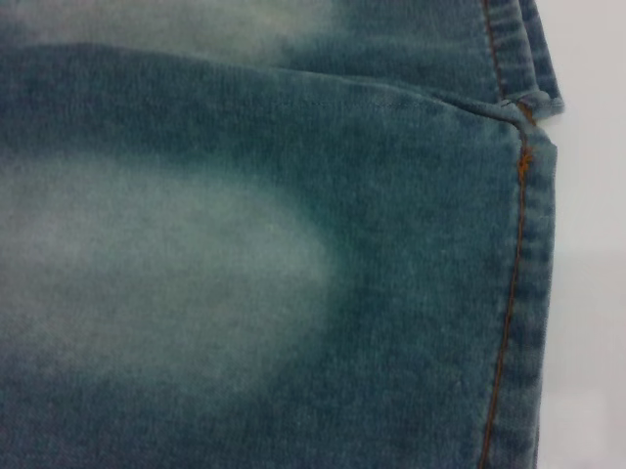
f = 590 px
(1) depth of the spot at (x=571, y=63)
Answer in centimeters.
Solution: 27.3cm
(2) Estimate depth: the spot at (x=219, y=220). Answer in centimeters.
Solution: 24.1cm
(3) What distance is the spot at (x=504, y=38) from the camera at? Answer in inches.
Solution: 10.7in
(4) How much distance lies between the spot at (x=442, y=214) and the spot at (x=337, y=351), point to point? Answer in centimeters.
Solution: 6.9cm
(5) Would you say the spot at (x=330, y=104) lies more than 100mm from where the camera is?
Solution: Yes
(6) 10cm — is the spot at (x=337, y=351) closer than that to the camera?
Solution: No
